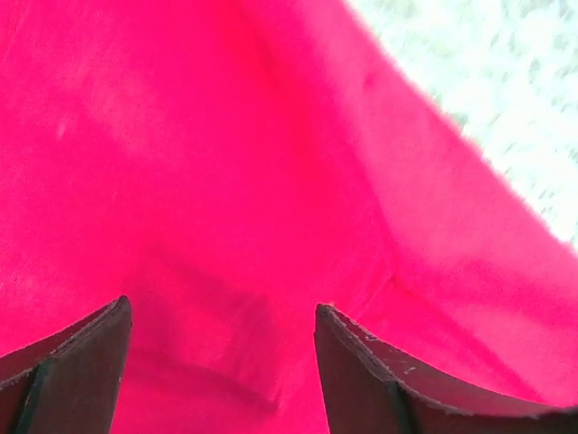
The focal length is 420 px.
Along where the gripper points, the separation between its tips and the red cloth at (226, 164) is 3 in.
